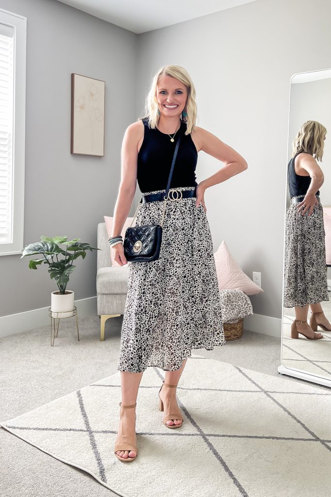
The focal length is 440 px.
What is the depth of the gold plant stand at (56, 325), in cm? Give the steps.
Edges: (50, 308), (50, 346)
Actual span ≈ 26.2 cm
Span in pixels = 346 − 308 = 38 px
Depth = focal length × actual span ÷ span in pixels = 440 × 26.2 ÷ 38 = 303.4 cm
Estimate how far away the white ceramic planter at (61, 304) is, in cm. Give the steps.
Edges: (67, 290), (67, 317)
Actual span ≈ 18.7 cm
Span in pixels = 317 − 290 = 27 px
Depth = focal length × actual span ÷ span in pixels = 440 × 18.7 ÷ 27 = 304.7 cm
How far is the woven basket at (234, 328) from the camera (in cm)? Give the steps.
Edges: (243, 319), (225, 341)
Actual span ≈ 20.1 cm
Span in pixels = √((243 − 225)² + (341 − 319)²) = 28 px
Depth = focal length × actual span ÷ span in pixels = 440 × 20.1 ÷ 28 = 315.9 cm
